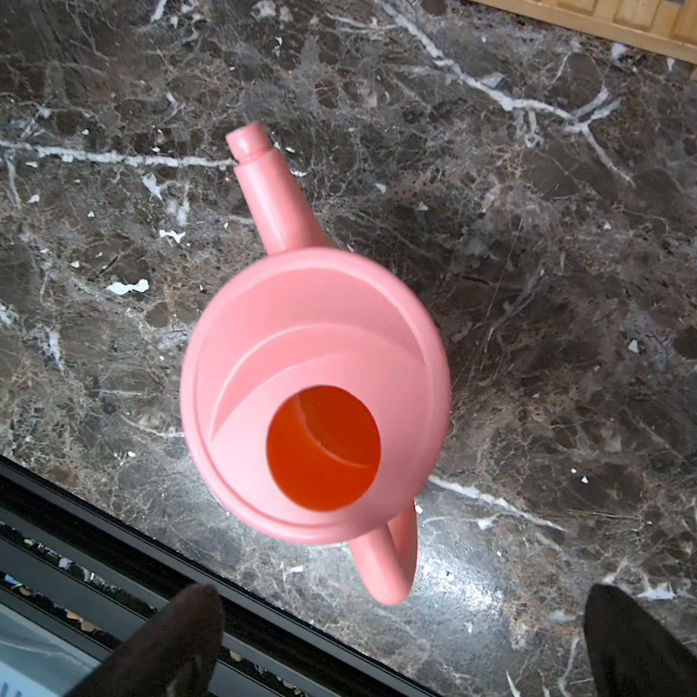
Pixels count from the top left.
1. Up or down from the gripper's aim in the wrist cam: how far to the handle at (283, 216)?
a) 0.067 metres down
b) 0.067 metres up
b
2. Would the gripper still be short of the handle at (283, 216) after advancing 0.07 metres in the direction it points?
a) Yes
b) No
a
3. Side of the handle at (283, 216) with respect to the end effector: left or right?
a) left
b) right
a
